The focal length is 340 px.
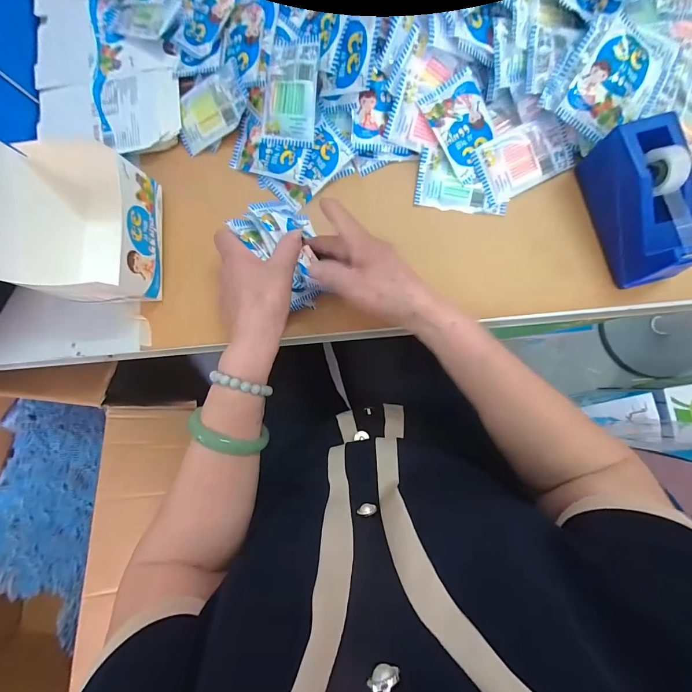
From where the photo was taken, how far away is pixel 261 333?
0.303 m

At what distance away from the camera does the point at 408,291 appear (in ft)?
0.903

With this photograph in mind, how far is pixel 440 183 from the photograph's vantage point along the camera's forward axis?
0.388 m

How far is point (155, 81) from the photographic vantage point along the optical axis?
413 millimetres

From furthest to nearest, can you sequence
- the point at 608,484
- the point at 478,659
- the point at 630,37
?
the point at 630,37, the point at 608,484, the point at 478,659

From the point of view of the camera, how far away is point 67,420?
2.182 ft

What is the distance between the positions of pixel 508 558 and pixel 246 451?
0.229m

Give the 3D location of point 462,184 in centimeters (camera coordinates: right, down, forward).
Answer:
(13.4, -18.6, 38.7)

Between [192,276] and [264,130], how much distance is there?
194 mm

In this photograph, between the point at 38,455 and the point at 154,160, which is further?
the point at 38,455

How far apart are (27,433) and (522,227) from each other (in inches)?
37.74

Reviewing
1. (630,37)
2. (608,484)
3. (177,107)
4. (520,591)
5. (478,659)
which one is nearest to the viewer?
(478,659)

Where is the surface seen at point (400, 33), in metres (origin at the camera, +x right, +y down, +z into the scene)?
(0.057, -0.324, 0.348)

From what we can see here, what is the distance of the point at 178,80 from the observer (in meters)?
0.413

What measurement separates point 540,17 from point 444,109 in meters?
0.124

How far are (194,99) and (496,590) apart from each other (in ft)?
1.853

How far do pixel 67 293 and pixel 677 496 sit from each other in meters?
0.783

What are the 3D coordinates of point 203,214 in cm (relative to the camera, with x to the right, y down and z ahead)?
(-18.0, -16.6, 42.4)

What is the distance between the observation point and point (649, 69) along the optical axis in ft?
1.128

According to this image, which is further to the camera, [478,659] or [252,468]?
[252,468]

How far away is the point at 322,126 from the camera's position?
1.268 feet

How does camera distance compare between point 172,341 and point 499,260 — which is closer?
point 172,341

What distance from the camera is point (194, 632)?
21.7 cm
